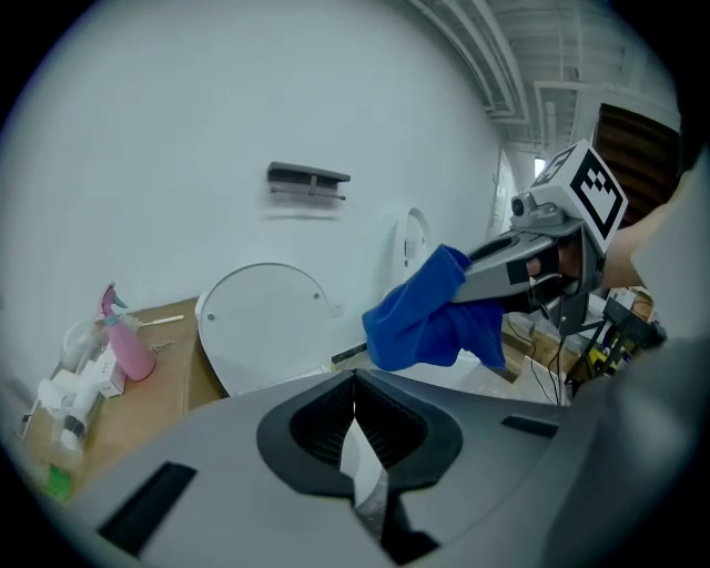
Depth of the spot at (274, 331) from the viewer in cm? approximately 44.6 centimetres
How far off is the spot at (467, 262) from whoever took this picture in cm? approximately 13.3 centimetres
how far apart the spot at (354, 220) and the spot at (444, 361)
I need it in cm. approximately 76.3 centimetres
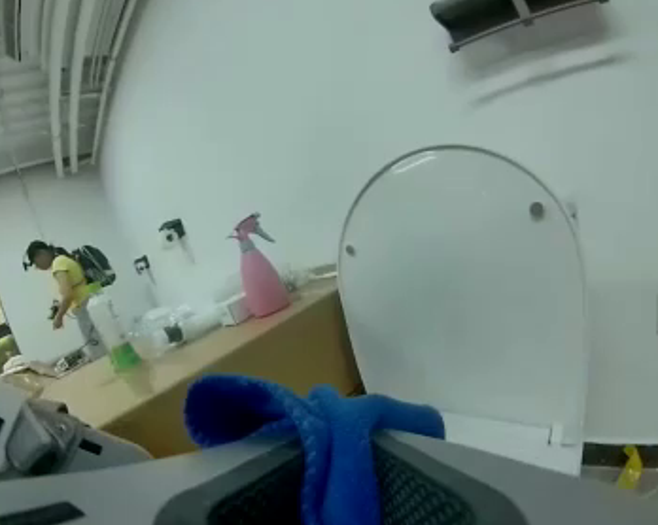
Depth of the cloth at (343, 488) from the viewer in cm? approximately 7.5 centimetres
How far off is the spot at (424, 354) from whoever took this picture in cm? approximately 40.8 centimetres
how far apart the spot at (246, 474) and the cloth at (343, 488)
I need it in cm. approximately 3.4 centimetres
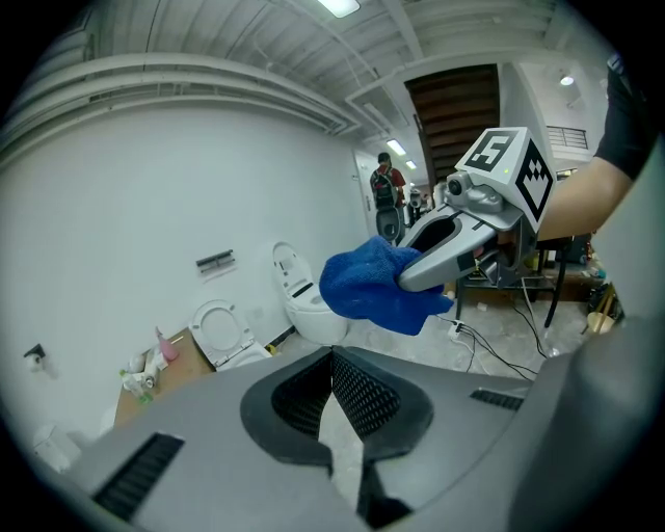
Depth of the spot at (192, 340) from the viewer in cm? approximately 79.2 centimetres
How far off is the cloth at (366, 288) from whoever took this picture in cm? approximately 15.3 centimetres
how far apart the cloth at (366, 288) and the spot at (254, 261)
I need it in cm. approximately 149.0 centimetres
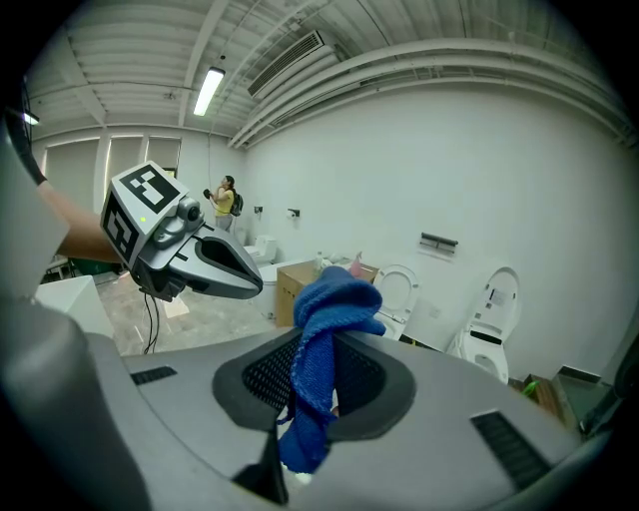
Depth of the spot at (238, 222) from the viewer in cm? approximately 329.8 centimetres
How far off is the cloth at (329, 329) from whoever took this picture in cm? approximately 9.6 centimetres
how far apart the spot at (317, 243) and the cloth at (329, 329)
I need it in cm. approximately 192.7 centimetres
